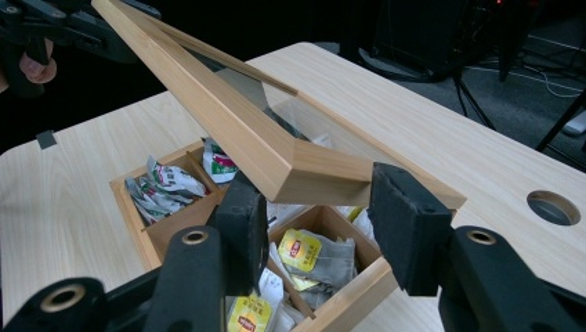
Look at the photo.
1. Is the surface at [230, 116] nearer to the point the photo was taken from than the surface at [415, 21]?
yes
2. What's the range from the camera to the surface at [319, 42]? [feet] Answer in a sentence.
The surface at [319, 42] appears at a camera distance of 6.1 ft.
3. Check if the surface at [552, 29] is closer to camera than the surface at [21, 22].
no
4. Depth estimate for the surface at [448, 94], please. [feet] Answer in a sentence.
The camera sees the surface at [448, 94] at a depth of 5.3 ft.
